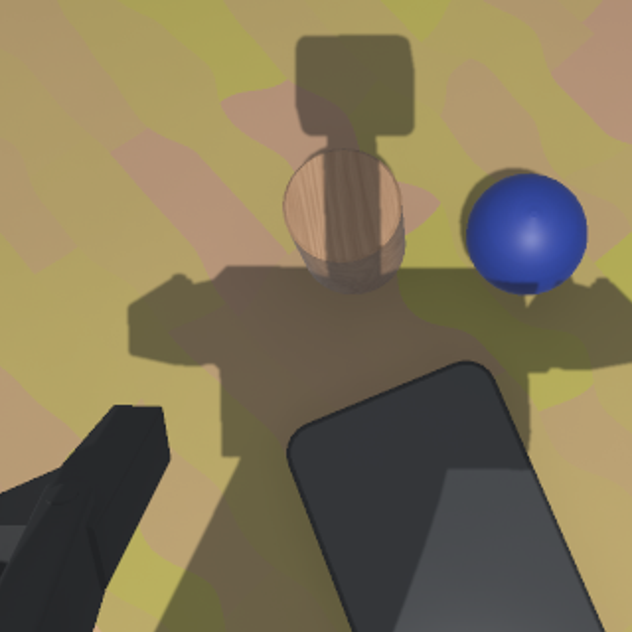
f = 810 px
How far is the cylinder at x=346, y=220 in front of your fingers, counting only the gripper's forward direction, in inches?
4.9 in from the fingertips.
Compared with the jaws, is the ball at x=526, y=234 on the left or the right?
Should be right.
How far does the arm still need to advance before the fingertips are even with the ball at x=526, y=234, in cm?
Close to 12.5 cm.
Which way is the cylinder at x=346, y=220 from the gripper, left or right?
Left!
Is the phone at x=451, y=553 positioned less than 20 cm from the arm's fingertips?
Yes.
